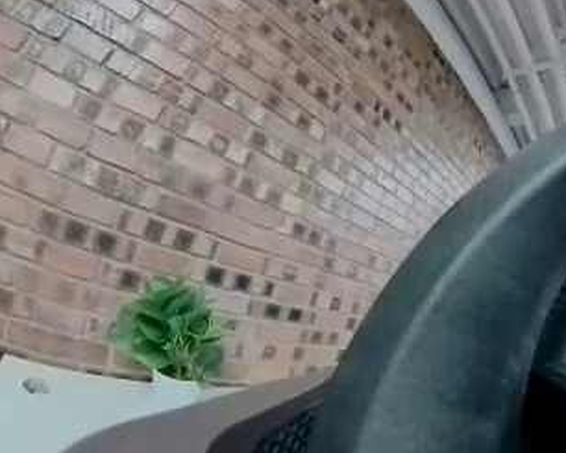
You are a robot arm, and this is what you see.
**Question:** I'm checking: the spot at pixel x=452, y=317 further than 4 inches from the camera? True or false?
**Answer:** false

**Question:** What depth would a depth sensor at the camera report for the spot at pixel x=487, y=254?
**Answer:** approx. 2.2 inches

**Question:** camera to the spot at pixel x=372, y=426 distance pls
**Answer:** approx. 2.3 inches

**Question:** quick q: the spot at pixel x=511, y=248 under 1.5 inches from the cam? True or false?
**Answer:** false

